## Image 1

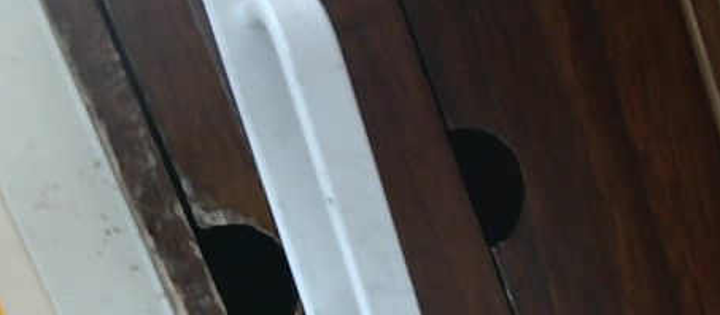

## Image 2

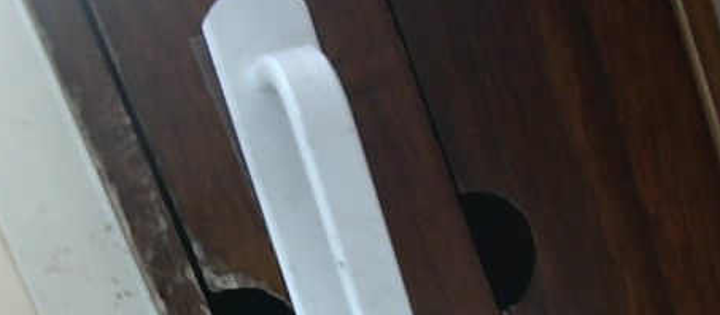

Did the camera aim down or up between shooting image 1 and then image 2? Up.
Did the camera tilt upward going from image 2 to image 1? No.
